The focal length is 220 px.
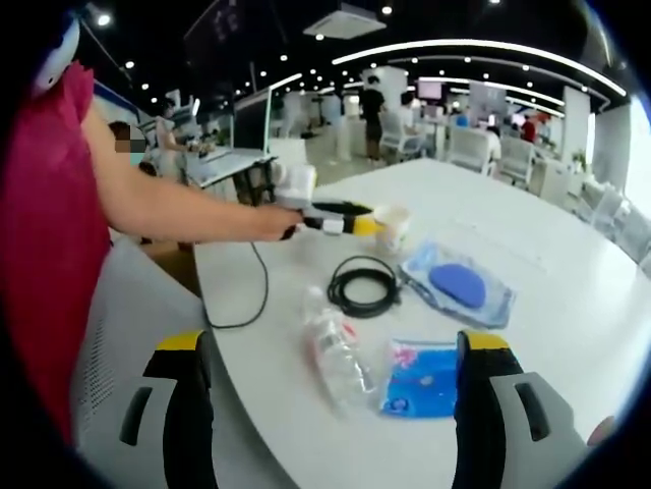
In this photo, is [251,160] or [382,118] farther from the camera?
[382,118]

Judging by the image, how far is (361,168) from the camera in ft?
11.267

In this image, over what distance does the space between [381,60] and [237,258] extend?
18.823ft

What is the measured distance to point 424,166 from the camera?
94.0 cm

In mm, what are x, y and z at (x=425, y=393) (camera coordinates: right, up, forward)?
(108, -172, 180)

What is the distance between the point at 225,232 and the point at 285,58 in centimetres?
525.6

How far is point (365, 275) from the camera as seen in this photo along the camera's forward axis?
14.50 inches

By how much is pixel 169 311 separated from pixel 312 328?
0.214 meters

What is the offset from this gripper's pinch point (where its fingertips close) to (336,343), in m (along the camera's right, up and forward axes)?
(-0.004, -0.056, 0.086)

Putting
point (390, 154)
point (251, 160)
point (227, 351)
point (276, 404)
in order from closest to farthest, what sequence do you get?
point (276, 404) → point (227, 351) → point (251, 160) → point (390, 154)

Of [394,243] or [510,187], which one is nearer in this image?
[394,243]

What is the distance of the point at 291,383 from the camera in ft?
0.725

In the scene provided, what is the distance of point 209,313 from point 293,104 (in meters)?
5.249

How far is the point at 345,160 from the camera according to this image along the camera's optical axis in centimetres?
394.6

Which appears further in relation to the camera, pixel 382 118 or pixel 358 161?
pixel 358 161

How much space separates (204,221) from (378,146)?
3.460 m

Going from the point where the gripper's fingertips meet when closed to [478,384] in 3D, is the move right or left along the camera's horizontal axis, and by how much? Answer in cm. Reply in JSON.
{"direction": "right", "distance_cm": 4.4}

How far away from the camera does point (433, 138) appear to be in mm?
3032

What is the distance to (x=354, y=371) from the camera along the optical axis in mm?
193

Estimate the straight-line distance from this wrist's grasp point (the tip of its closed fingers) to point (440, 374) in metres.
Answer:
0.160

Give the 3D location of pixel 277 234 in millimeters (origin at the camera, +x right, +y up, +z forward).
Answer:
(-91, 10, 366)

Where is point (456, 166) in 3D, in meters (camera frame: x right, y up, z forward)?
(0.665, 0.388, 0.950)

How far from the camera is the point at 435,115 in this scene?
2752 millimetres

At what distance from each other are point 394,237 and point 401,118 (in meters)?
2.811

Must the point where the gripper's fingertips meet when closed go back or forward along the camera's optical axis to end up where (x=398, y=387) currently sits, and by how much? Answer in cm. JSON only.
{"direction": "forward", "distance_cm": 6.4}

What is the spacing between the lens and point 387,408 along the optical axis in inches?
6.92

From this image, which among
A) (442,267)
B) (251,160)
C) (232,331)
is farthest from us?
(251,160)
